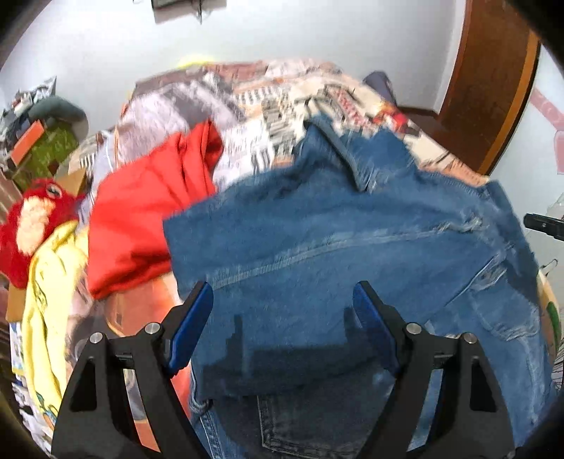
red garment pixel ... (141,212)
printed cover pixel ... (264,106)
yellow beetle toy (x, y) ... Not in the image.
